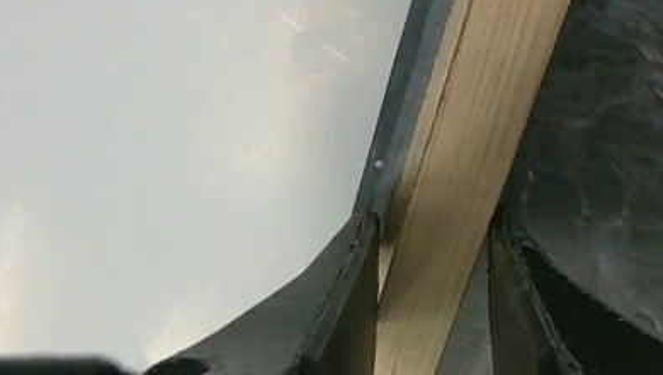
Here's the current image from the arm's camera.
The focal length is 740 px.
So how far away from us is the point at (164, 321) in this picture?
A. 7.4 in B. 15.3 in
A. 7.4 in
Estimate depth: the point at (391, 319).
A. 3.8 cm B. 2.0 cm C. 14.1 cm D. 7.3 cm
C. 14.1 cm
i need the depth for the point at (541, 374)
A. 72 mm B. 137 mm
A. 72 mm
